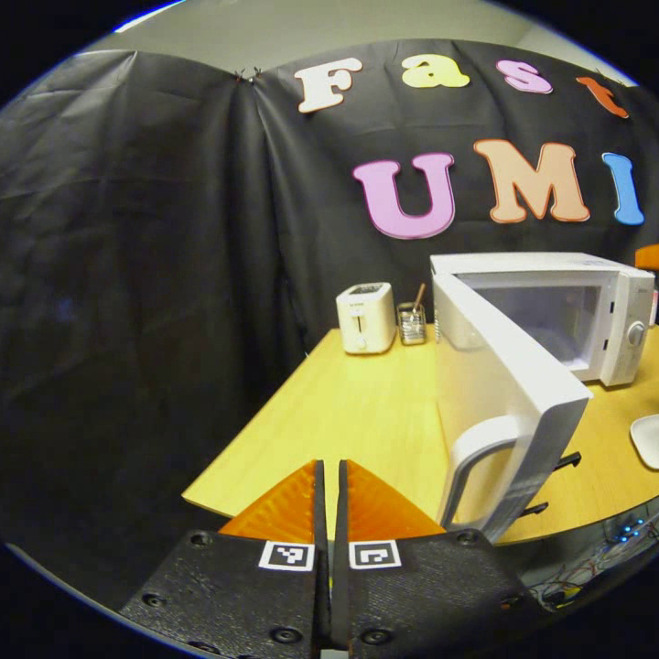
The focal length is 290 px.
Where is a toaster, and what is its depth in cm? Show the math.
Location: (366, 318)
Opposite edges: (339, 322), (394, 316)
Apparent size = sqrt((394 - 339)**2 + (322 - 316)**2) = 55 px
Physical size ~ 13.5 cm
Depth = focal length * physical size / apparent size = 290 * 13.5 / 55 = 71.2 cm
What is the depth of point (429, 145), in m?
0.64
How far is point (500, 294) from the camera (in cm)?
38.1
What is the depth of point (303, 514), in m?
0.09
